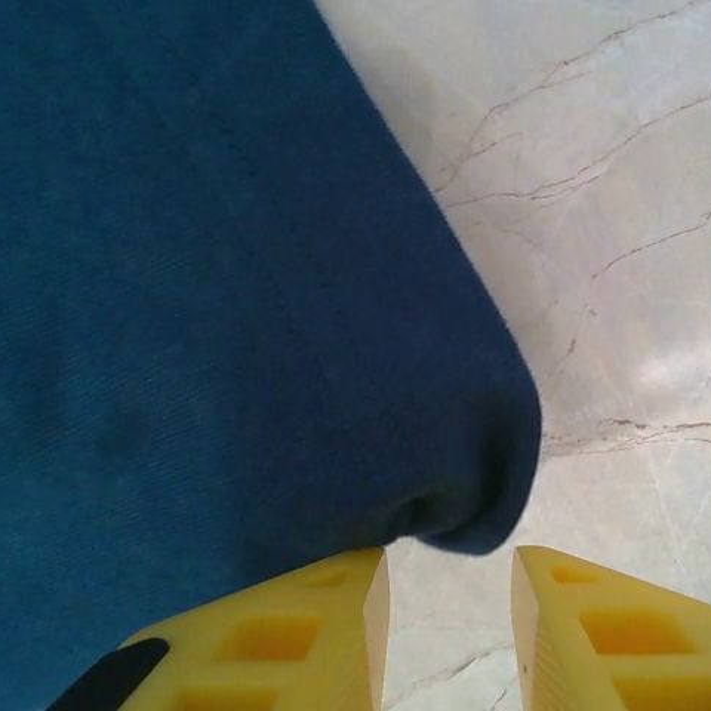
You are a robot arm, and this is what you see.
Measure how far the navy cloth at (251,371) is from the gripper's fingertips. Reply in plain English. The navy cloth at (251,371) sits 45 mm from the gripper's fingertips.
